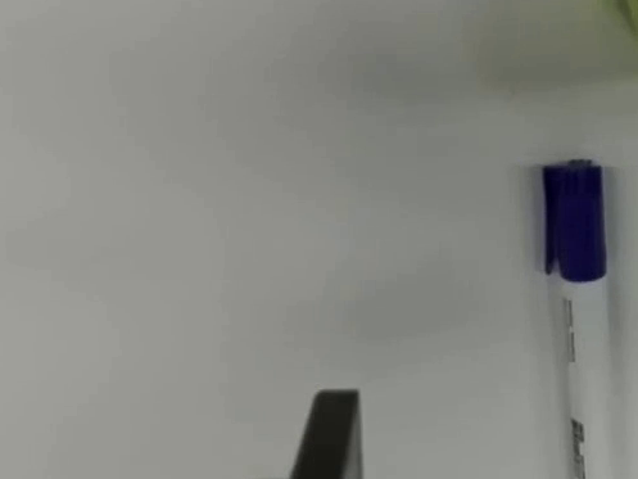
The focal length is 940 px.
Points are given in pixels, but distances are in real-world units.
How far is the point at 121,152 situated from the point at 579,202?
14.9 cm

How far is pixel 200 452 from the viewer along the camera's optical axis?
0.357 meters

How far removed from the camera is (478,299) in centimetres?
32.5

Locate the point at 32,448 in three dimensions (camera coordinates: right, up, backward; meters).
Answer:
(-0.105, -0.079, -0.363)

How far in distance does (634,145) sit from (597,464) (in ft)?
0.406

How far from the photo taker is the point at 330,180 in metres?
0.315

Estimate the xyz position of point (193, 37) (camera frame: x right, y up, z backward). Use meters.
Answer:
(-0.037, 0.061, -0.304)

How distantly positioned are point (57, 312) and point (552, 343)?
6.86 inches

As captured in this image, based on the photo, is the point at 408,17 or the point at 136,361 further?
the point at 136,361

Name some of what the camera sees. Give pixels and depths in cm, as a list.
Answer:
- marker [586,333]: 31.9 cm

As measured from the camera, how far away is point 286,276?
0.328m

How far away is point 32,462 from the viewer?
0.365 metres

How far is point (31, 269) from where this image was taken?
13.25 inches

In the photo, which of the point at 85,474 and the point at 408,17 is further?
the point at 85,474

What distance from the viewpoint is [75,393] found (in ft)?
1.156

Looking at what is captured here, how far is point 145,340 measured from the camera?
34.2 centimetres

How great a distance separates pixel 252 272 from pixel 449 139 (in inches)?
3.23

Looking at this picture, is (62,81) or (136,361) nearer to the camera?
(62,81)
